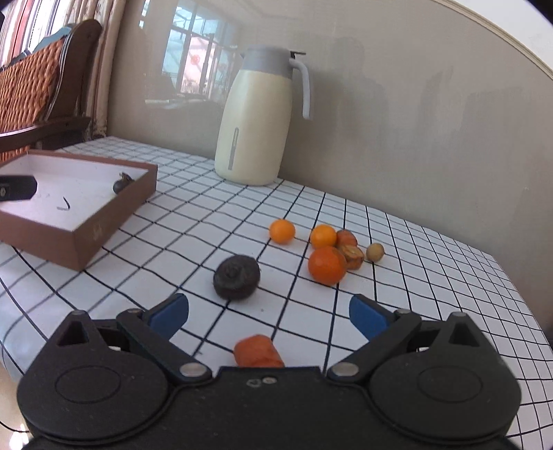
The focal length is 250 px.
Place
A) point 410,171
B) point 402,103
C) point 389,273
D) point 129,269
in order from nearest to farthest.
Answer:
1. point 129,269
2. point 389,273
3. point 402,103
4. point 410,171

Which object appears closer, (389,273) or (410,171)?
(389,273)

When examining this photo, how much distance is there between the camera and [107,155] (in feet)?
1.629

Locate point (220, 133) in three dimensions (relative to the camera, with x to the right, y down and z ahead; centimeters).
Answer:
(-9.5, -19.5, 46.6)

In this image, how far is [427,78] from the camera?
1.319ft

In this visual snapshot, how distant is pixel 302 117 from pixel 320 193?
17.5cm

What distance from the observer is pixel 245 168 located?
1.525 feet

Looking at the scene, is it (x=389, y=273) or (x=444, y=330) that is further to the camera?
(x=389, y=273)

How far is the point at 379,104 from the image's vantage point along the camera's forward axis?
0.465 m

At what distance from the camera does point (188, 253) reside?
27.3 cm

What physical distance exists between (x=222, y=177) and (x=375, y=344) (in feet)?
1.548

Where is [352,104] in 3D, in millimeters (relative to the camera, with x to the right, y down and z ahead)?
(177, -279, 484)

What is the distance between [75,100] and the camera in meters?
0.556

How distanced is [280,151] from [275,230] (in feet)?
0.740

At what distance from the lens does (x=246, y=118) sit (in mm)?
425

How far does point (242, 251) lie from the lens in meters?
0.298

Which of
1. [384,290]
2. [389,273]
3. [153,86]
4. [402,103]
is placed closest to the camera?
[384,290]

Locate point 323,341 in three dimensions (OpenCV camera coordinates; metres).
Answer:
(0.045, 0.090, 0.204)

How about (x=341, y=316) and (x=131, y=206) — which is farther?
(x=131, y=206)

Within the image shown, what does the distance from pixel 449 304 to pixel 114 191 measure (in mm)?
509

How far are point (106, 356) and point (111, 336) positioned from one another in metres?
0.023

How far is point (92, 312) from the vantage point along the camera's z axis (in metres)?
0.169

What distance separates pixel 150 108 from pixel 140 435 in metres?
0.781
